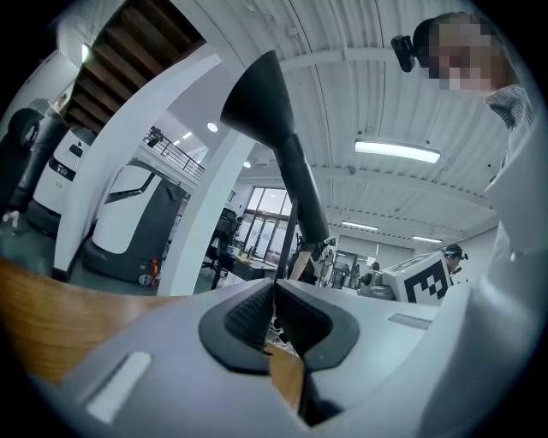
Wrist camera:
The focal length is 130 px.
Prompt: Depth estimate for point (220, 241), please.
A) 1.01m
B) 3.89m
C) 1.98m
Response: C

Prompt: What's the distance from my viewpoint to point (178, 263)?
A) 0.77m
B) 0.52m
Response: A

Prompt: Tell me whether point (196, 262) is closer to the camera than point (202, 274).
A) Yes
B) No
Response: A

Prompt: Determine whether point (238, 161) is located at a distance greater than 0.51m from the camera.
A) Yes
B) No
Response: A

Prompt: Estimate how far point (238, 161) lies from point (324, 156) in the physical scene.
A) 1.77m
B) 1.24m
Response: A

